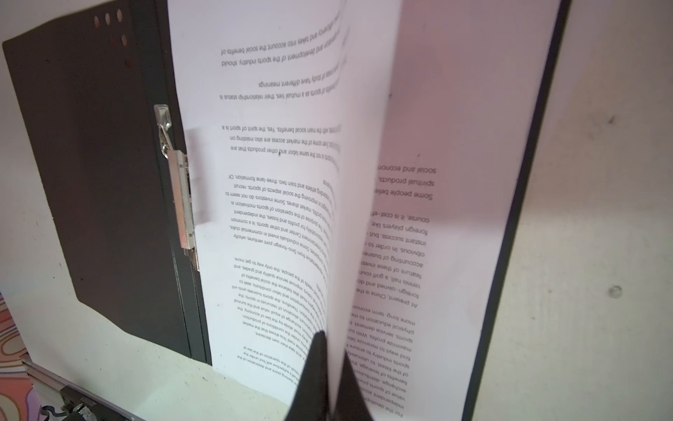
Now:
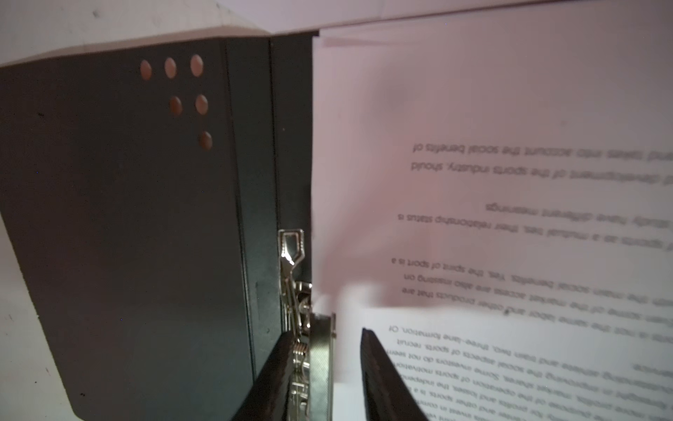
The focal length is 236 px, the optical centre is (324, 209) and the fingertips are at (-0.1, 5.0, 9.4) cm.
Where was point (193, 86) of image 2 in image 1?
[119, 27]
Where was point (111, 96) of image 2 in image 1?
[80, 41]
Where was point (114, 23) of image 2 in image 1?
out of view
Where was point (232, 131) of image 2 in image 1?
[139, 54]
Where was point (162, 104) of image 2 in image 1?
[106, 41]
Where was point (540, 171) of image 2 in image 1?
[276, 58]
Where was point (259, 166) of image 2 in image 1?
[154, 74]
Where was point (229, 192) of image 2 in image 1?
[142, 94]
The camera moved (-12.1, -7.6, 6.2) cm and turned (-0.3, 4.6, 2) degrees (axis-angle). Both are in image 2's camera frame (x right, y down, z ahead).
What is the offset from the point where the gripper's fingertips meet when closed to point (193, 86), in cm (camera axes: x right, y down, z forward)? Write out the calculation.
In image 1: (119, 27)
Lens distortion: small
With the camera's turn undone = (119, 27) rotated by (0.3, -4.6, -2) degrees = (75, 19)
Parallax in x = 75 - 193 = -118 px
Pixels from centre = 75 - 324 = -249 px
Depth = (focal length × move right - pixels from centre × move ahead) / parallax = (236 × (-12.1) - (-249) × 6.2) / (-118) = (-2855.6 - (-1543.8)) / (-118) = -1311.8 / (-118) = 11.1 cm
Right of the camera ≈ -6.1 cm
Down from the camera ≈ -5.5 cm
Offset = (right, down, depth) - fingertips = (-6.1, -5.5, 11.1) - (-0.1, 5.0, 9.4) = (-6.0, -10.5, 1.7) cm
Is that point where the fingertips would close? no
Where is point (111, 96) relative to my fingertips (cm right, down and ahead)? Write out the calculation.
In image 1: (80, 41)
Lens distortion: small
With the camera's turn undone = (80, 41) rotated by (0.3, -4.6, -2) degrees = (29, 33)
Parallax in x = 29 - 111 = -82 px
Pixels from centre = 29 - 324 = -295 px
Depth = (focal length × move right - pixels from centre × move ahead) / parallax = (236 × (-12.1) - (-295) × 6.2) / (-82) = (-2855.6 - (-1829)) / (-82) = -1026.6 / (-82) = 12.5 cm
Right of the camera ≈ -11.3 cm
Down from the camera ≈ -5.7 cm
Offset = (right, down, depth) - fingertips = (-11.3, -5.7, 12.5) - (-0.1, 5.0, 9.4) = (-11.2, -10.7, 3.1) cm
Is that point where the fingertips would close? no
